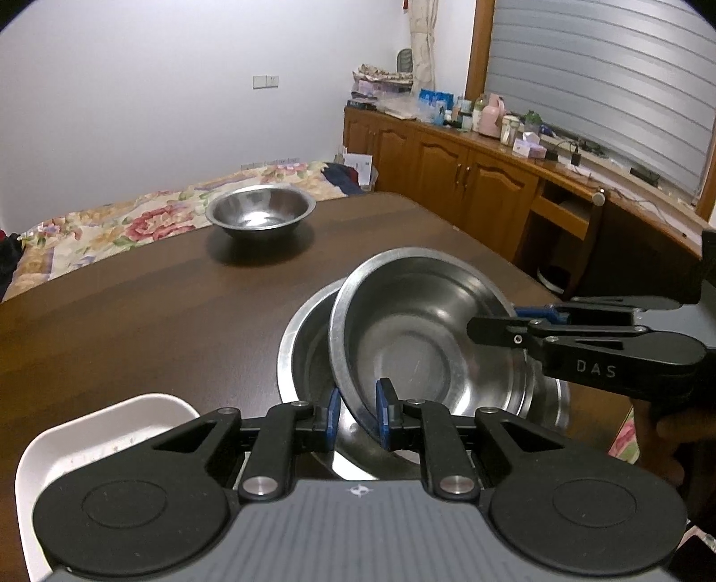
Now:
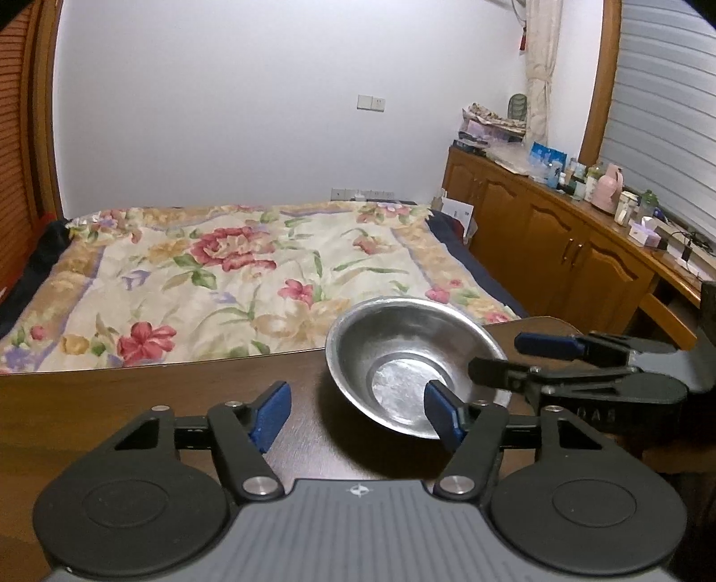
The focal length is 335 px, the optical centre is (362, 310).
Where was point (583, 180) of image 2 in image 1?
[469, 114]
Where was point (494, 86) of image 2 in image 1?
[381, 46]
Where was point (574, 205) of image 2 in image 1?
[462, 136]
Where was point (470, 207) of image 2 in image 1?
[369, 157]
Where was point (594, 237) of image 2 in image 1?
[479, 159]
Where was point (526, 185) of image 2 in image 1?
[414, 127]
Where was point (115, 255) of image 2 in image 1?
[63, 252]
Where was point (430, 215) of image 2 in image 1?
[325, 167]
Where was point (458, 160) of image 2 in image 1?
[354, 118]
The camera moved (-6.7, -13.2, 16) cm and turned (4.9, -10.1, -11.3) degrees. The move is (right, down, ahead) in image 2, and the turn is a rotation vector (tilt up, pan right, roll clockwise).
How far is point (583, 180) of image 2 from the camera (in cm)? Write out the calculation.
Same point in image 1: (469, 114)
Lens distortion: too large to triangulate
Depth ≈ 130.7 cm
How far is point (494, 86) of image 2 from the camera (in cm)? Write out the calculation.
Same point in image 1: (381, 46)
Lens distortion: too large to triangulate
Depth ≈ 167.9 cm
